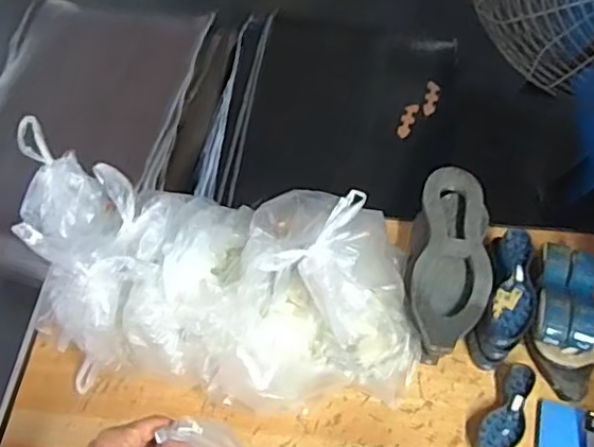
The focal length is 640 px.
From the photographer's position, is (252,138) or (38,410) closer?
(38,410)

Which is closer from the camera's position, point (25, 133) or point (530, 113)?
point (25, 133)

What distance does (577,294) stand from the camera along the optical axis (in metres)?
0.855

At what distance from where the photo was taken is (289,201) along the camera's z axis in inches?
35.76

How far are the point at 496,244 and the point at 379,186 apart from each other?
76.8 cm

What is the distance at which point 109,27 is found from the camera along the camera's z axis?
5.909 feet

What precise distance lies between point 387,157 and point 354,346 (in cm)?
92.3

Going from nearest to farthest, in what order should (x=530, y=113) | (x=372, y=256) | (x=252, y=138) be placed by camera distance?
(x=372, y=256) → (x=252, y=138) → (x=530, y=113)

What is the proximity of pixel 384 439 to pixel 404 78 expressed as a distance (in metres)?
1.171

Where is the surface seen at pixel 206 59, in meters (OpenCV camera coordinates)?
(-0.271, -0.488, 1.899)

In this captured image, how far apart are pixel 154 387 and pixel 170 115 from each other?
1041 millimetres

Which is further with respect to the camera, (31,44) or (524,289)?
(31,44)

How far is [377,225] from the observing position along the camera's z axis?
0.860 metres

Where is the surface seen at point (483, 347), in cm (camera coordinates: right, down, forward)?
(25.3, 16.9, 86.8)

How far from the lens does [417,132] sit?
1721mm

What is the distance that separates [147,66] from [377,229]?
1.228m

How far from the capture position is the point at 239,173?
5.355ft

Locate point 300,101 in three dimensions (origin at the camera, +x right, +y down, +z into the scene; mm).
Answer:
(10, -326, 1704)

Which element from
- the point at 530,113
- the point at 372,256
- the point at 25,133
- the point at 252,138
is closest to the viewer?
the point at 372,256

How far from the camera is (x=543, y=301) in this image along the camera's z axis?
852 mm

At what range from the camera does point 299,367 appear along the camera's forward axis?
87.8 centimetres

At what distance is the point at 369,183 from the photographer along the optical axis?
165.6cm

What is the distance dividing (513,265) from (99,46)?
4.533 feet
